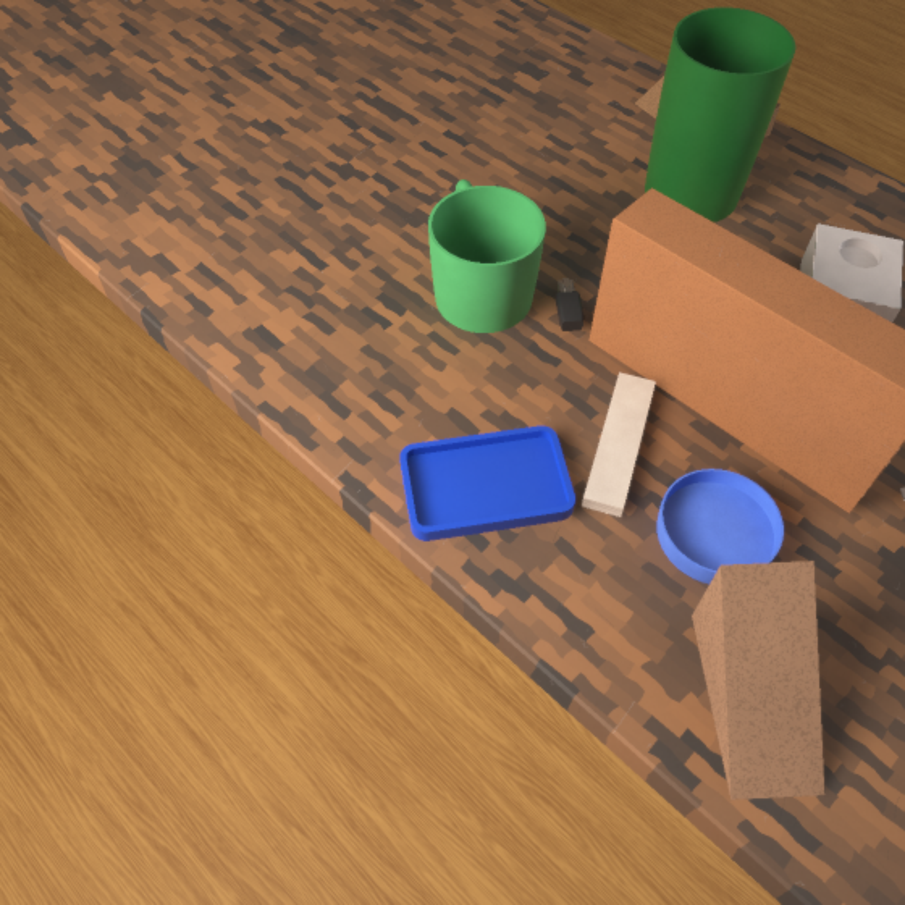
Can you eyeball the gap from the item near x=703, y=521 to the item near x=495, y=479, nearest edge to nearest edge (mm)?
55 millimetres
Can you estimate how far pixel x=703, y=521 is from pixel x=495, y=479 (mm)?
139 millimetres
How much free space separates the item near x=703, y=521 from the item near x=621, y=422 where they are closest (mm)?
23 millimetres
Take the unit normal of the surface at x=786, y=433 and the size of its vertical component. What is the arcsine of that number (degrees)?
0 degrees
